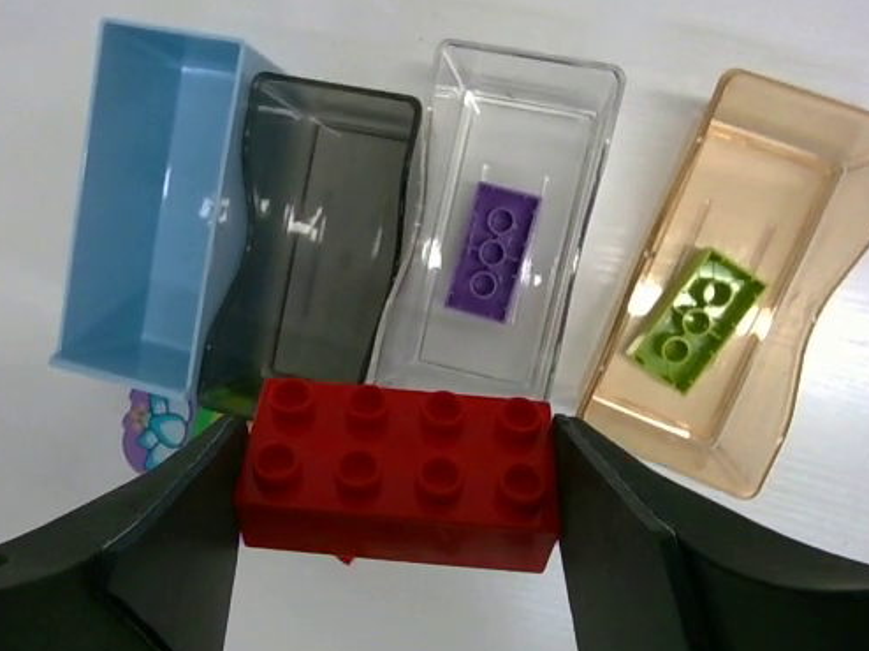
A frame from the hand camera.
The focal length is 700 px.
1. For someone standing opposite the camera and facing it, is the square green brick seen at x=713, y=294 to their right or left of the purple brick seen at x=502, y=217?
left
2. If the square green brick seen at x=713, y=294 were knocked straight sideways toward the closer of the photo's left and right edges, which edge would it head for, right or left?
right
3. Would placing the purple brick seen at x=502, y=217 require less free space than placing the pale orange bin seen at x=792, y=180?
yes
